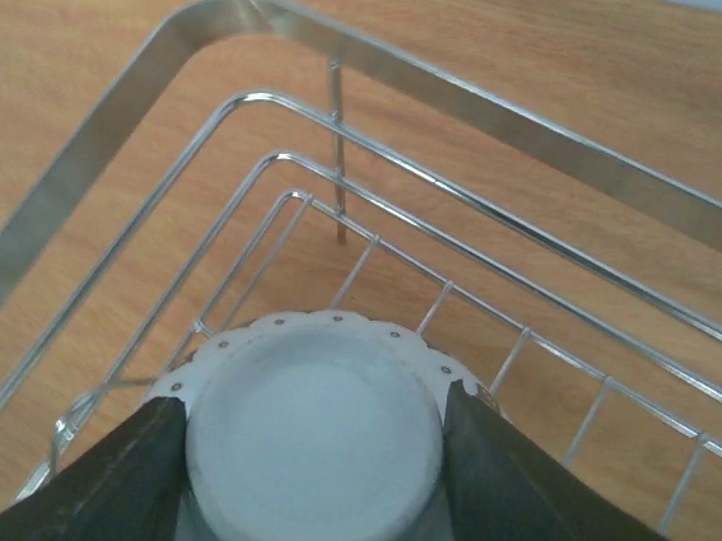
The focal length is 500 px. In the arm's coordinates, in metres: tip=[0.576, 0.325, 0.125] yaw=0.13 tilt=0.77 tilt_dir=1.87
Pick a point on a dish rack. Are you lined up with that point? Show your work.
Dish rack: pixel (233, 14)
Going straight down, the gripper lands at: (314, 424)
Error right in the image ~ -0.017 m
Error up in the image ~ 0.090 m
Image right, in the arm's axes = (cos(yaw), sin(yaw)) = (cos(0.13), sin(0.13)) = (0.992, 0.130)
Image up, in the arm's axes = (-sin(yaw), cos(yaw)) = (-0.130, 0.992)
Move = error right * image right + error up * image up = -0.017 * (0.992, 0.130) + 0.090 * (-0.130, 0.992) = (-0.029, 0.087) m
Goal = tip + move = (0.576, 0.325) + (-0.029, 0.087) = (0.547, 0.412) m
Length of the move = sqrt((-0.029)**2 + 0.087**2) = 0.092 m
Lined up (within 0.02 m)? 0.092 >= 0.02, so no
